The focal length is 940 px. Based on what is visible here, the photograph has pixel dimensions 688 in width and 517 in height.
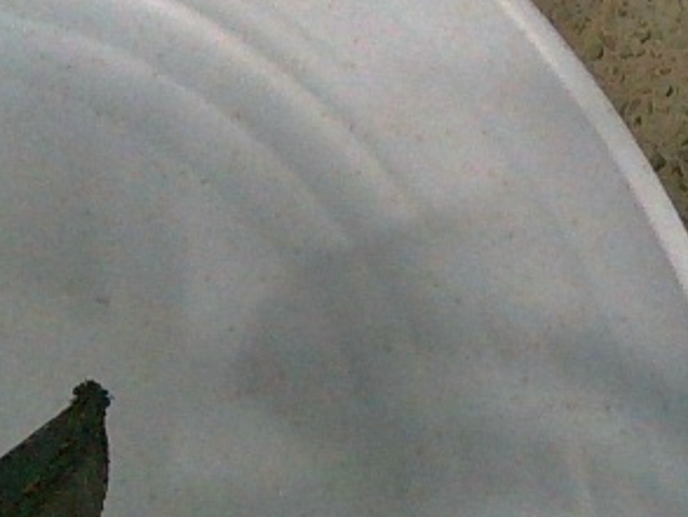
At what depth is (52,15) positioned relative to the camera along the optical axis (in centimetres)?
11.9

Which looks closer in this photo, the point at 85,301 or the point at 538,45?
the point at 538,45

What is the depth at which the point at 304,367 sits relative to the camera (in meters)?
0.11

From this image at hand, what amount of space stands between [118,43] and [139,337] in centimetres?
3.7

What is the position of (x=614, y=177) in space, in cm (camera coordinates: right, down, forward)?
(2.6, -0.8, 8.9)

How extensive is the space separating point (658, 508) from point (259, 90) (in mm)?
65

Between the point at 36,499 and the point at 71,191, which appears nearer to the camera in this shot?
the point at 36,499

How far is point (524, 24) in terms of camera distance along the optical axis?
3.51 inches

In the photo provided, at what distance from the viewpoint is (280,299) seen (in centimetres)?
11.3

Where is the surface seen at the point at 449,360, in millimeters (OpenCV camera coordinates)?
(12, 12, 108)

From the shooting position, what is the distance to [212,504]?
0.12m

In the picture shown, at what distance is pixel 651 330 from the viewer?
90mm

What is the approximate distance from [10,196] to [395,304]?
0.166 feet

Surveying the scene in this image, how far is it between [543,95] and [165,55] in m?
0.05

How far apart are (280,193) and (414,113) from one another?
0.02 m

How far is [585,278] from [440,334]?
2.0 centimetres

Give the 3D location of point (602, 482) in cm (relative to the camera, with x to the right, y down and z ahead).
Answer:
(2.8, 2.4, 9.9)

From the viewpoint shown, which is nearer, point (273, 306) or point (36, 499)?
point (36, 499)

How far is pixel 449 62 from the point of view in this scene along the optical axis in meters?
0.10

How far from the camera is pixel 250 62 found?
0.11 meters

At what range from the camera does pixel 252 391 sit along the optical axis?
114 mm
